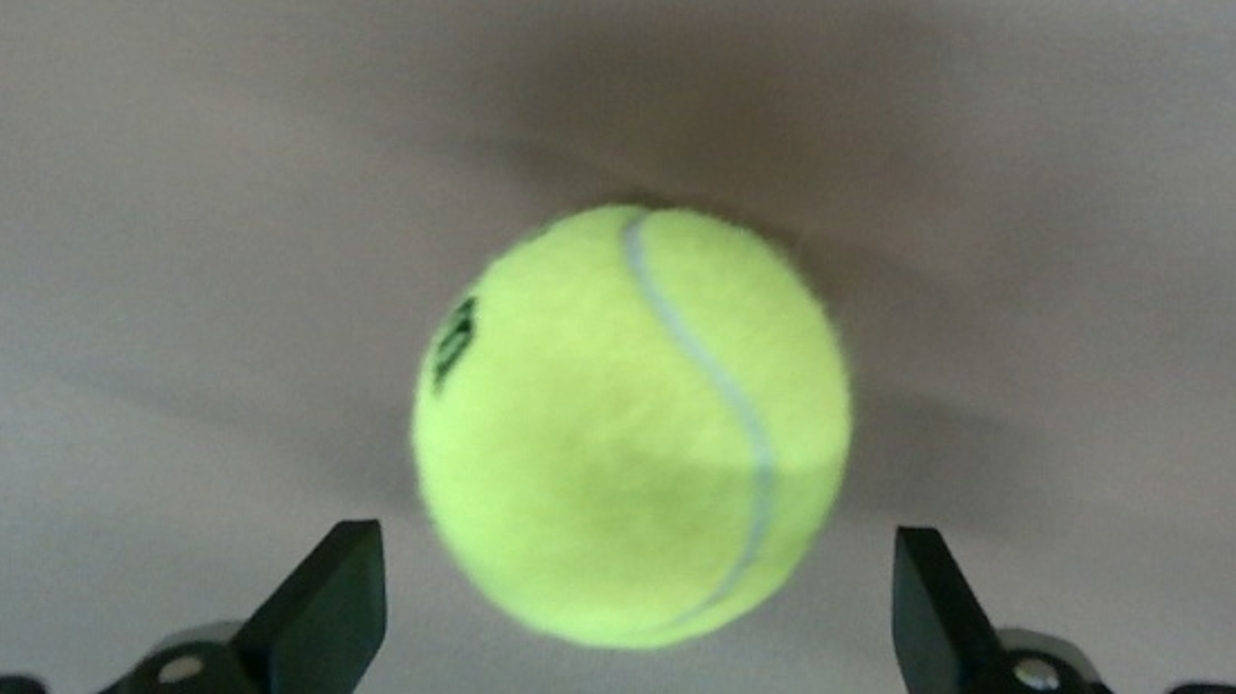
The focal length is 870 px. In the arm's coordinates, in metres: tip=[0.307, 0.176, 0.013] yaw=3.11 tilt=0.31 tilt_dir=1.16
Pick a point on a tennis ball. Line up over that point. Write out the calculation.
Tennis ball: pixel (632, 430)
Spot straight below the gripper: (660, 487)
Offset right in the image ≈ 0.004 m
Offset up in the image ≈ 0.048 m
Image right, in the arm's axes = (cos(yaw), sin(yaw)) = (cos(3.11), sin(3.11)) = (-1.000, 0.032)
Image up, in the arm's axes = (-sin(yaw), cos(yaw)) = (-0.032, -1.000)
Move = offset right * image right + offset up * image up = 0.004 * (-1.000, 0.032) + 0.048 * (-0.032, -1.000) = (-0.006, -0.048) m
Target = tip + move = (0.307, 0.176) + (-0.006, -0.048) = (0.301, 0.128) m
Length of the move = sqrt((-0.006)^2 + (-0.048)^2) = 0.048 m
Lined up to begin with (within 0.02 m)? 0.048 >= 0.02, so no
